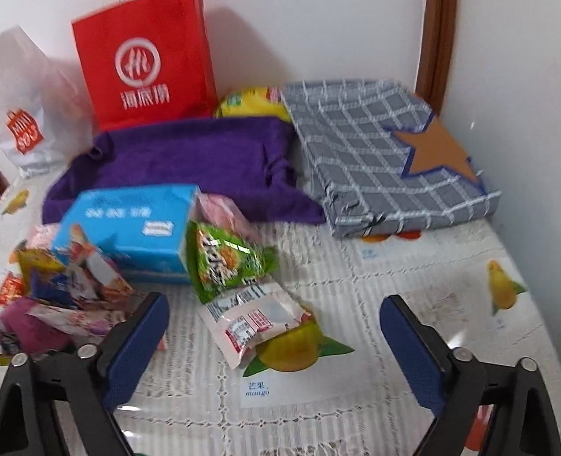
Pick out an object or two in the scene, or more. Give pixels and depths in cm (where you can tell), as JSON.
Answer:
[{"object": "clear pink-white packet", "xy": [254, 320]}, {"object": "checked grey cloth", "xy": [383, 150], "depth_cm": 36.5}, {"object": "blue tissue box", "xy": [132, 229], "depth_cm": 21.4}, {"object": "green packet", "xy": [223, 264], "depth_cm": 21.9}]

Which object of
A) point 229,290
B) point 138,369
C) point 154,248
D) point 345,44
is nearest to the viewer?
point 138,369

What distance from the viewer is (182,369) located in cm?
18.5

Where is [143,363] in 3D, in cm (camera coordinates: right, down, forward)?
(-4.7, 4.7, 7.7)

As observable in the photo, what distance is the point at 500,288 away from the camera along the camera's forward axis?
8.82 inches

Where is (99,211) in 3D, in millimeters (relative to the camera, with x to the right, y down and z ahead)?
(-181, -15, 227)

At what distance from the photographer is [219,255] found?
0.717 feet

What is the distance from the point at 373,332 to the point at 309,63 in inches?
20.08

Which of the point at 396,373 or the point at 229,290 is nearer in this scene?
the point at 396,373

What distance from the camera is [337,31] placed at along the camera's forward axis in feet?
1.431

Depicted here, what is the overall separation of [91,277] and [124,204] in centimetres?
8.7

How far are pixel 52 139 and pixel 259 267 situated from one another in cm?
48.1

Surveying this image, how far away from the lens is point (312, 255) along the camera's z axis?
0.881 ft

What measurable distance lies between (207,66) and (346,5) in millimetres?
309

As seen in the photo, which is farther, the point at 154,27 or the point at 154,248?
the point at 154,27

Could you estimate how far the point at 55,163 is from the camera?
39.8 centimetres

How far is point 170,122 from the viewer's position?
41.6 centimetres

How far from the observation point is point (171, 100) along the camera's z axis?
394 mm
